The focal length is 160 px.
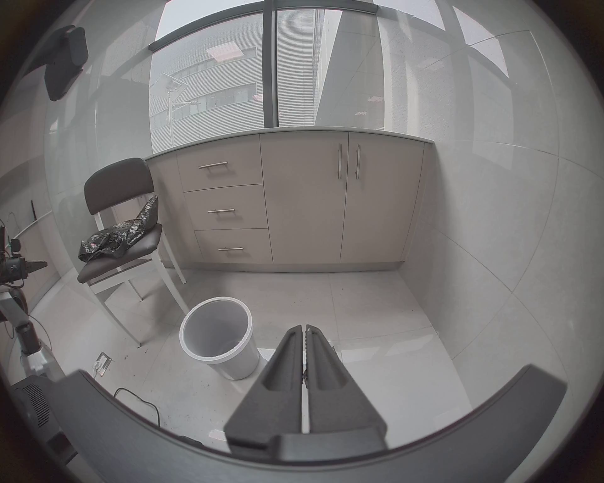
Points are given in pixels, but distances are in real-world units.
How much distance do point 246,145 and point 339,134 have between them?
0.395 metres

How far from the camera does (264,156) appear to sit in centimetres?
64.4

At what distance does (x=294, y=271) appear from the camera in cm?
101.1

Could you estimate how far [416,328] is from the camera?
0.605m

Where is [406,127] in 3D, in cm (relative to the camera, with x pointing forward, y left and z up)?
(73.2, -61.8, 66.9)

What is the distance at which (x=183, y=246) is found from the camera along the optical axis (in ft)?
2.899

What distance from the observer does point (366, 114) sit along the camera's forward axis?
943 millimetres

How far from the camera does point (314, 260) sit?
89.7 centimetres

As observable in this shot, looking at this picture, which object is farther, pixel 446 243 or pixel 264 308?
pixel 264 308

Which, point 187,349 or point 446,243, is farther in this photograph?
point 446,243

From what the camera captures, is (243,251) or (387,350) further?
(243,251)

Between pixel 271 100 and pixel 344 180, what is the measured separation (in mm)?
767

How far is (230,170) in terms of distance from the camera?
67.2 centimetres

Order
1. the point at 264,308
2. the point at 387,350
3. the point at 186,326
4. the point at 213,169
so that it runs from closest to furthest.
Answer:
1. the point at 186,326
2. the point at 387,350
3. the point at 213,169
4. the point at 264,308

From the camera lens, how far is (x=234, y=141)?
0.611 m

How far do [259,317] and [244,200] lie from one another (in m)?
0.564

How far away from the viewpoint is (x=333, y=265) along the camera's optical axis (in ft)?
3.206

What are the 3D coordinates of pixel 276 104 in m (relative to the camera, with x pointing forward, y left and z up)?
(0.883, 0.170, 0.917)

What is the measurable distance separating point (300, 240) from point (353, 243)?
279 mm

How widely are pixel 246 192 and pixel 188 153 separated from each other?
35.8cm

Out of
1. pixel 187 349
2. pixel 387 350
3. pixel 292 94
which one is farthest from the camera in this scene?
pixel 292 94

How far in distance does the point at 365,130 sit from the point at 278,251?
2.349ft

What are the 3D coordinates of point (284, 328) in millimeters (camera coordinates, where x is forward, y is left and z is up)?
(681, 77, -393)
